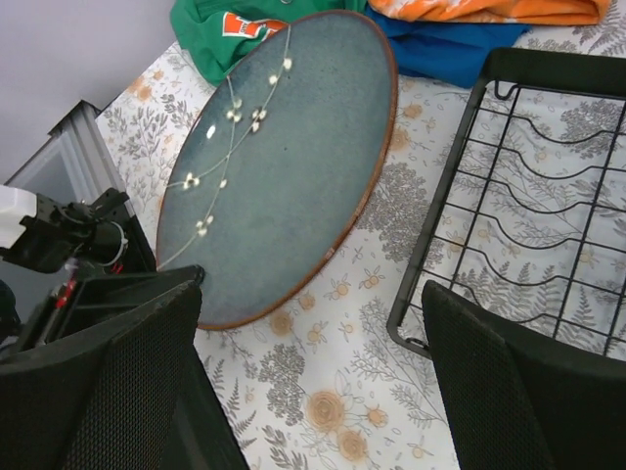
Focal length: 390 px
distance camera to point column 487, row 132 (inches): 16
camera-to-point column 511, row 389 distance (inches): 3
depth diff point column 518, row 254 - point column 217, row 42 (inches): -6
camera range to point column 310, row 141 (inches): 9
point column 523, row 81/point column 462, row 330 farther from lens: point column 523, row 81
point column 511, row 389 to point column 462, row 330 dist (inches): 1
